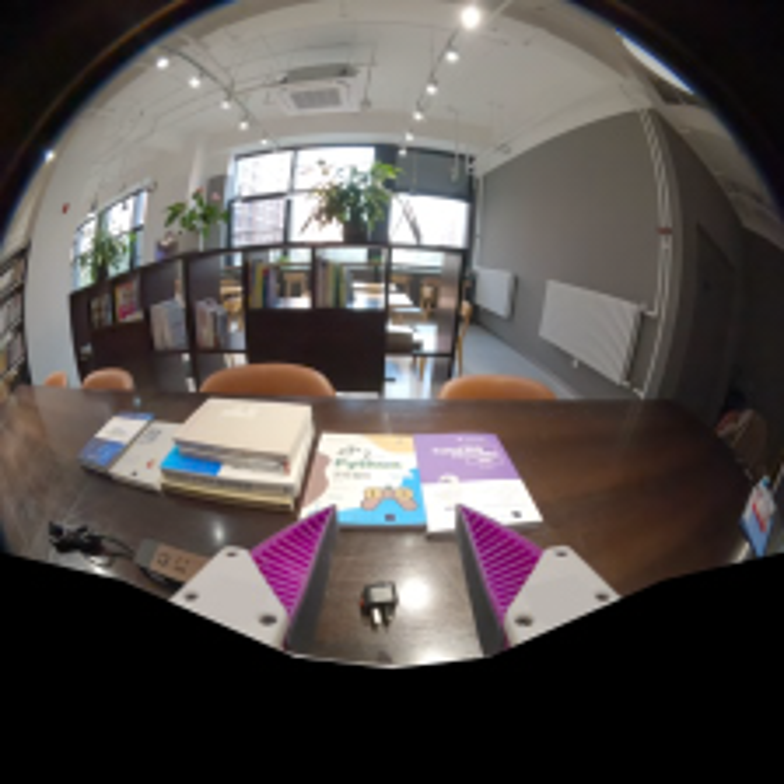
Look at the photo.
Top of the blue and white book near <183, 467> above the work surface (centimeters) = 5
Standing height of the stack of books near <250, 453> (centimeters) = 9
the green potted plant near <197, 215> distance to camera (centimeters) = 142
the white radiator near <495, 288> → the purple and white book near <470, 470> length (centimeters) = 476
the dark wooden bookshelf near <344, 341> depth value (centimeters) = 158
